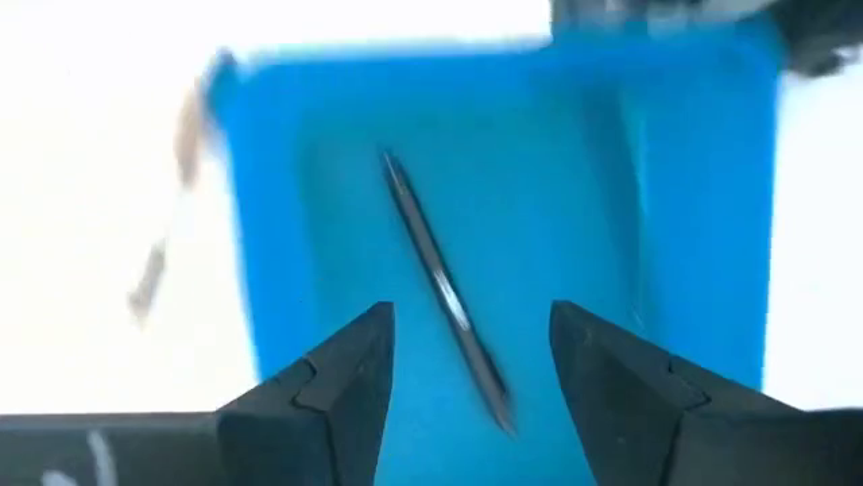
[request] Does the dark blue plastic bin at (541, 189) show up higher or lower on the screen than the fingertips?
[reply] higher
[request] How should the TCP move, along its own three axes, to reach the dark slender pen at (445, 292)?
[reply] left: 0.2 inches, down: 1.4 inches, forward: 3.6 inches
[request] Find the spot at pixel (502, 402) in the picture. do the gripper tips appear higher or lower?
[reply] higher
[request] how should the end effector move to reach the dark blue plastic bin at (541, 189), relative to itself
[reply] right: 1.6 inches, up: 0.4 inches, forward: 4.4 inches
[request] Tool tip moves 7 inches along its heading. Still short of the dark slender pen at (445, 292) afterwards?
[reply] no
